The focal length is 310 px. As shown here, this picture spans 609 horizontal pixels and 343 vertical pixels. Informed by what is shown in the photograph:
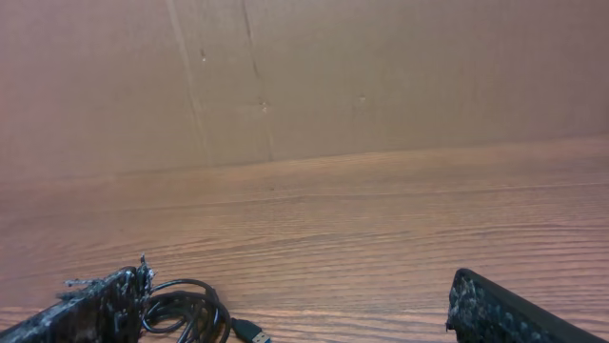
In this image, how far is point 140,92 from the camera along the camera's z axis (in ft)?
2.076

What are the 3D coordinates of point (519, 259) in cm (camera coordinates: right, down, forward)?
(22.7, 9.4, 32.0)

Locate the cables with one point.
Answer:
(186, 305)

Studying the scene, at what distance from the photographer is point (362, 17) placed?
1.725ft

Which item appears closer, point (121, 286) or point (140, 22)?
point (121, 286)

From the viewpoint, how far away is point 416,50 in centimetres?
53.5

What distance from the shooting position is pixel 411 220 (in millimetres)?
406

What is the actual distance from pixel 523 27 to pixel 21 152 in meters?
1.082

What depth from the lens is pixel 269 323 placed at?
297 mm

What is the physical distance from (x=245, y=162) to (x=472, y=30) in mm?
487

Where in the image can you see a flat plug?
(249, 331)

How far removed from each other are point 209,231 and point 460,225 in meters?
0.341

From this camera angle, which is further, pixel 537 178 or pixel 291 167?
pixel 291 167

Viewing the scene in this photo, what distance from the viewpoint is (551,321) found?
0.064m

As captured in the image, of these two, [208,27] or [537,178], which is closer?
[537,178]

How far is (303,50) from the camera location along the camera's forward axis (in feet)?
1.837

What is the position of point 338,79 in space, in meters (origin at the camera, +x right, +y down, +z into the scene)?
(0.068, -0.167, 0.573)

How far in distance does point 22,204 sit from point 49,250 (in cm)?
28.4

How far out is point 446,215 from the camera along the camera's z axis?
40.4 cm
